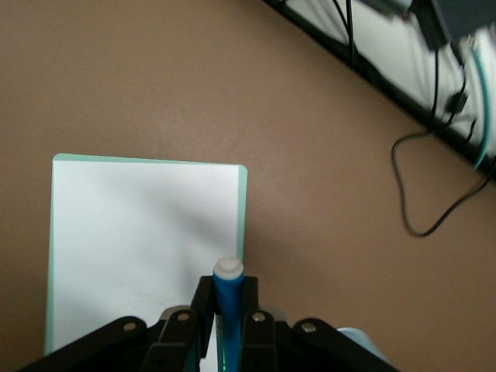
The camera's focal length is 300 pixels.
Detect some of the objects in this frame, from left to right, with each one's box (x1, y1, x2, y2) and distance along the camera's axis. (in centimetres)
white notepad: [45, 154, 247, 353], 35.0 cm
black cable: [346, 0, 355, 70], 37.3 cm
black cable: [450, 42, 467, 93], 38.2 cm

